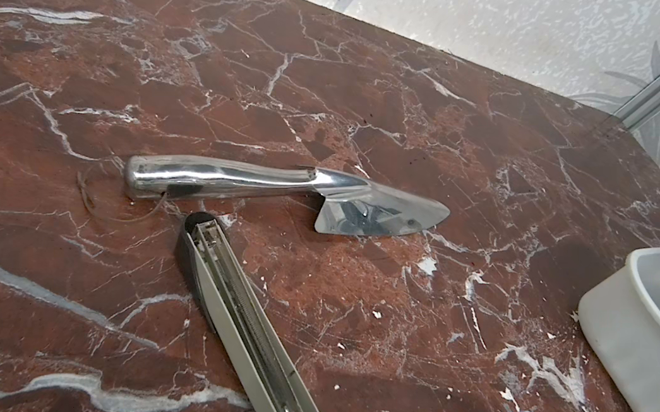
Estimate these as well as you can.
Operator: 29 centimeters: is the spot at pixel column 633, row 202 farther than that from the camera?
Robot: Yes.
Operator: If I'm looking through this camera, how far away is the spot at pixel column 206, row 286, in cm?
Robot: It's about 23.5 centimeters away.
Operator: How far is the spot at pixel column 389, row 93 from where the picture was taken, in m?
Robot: That's 0.515 meters.
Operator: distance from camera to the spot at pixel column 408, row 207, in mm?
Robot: 390 millimeters, roughly.
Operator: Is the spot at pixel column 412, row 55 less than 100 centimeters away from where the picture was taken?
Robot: Yes.
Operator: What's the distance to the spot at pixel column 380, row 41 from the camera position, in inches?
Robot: The camera is 23.2 inches from the spot at pixel column 380, row 41.
